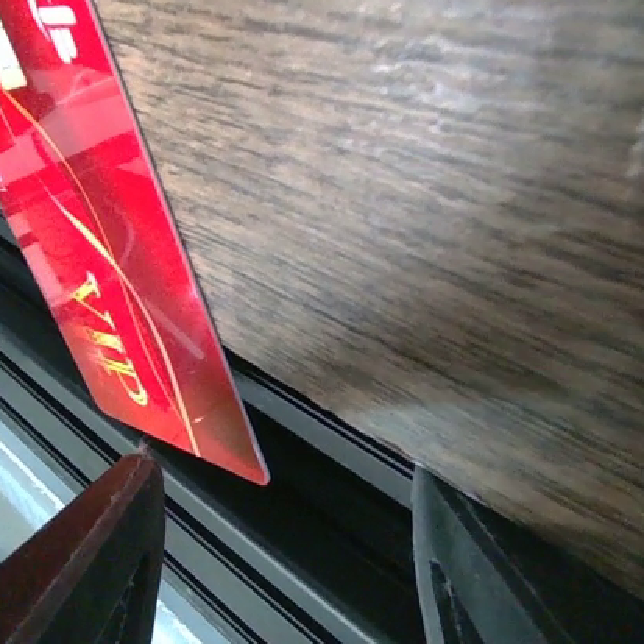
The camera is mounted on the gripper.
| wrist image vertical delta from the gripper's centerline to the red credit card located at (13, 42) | 6.4 centimetres up. |
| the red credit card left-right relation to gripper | Left. |
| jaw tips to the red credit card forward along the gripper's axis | 1.9 centimetres. |
